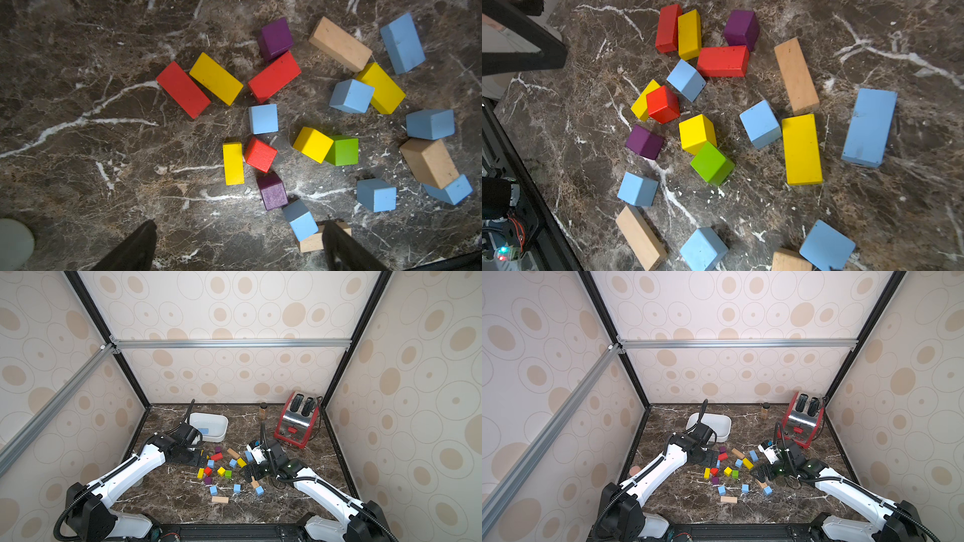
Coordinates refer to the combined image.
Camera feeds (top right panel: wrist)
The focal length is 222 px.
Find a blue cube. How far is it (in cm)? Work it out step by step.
Position in the image: (703, 252)
Edge pixels: (687, 264), (718, 237)
Size in the image = sqrt((718 - 687)**2 + (264 - 237)**2) = 41 px
Actual size ~ 3.8 cm
Depth = focal length * actual size / size in the image = 222 * 3.8 / 41 = 20.6 cm
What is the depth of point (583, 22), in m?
0.426
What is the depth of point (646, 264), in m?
0.245
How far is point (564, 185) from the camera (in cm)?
34.8
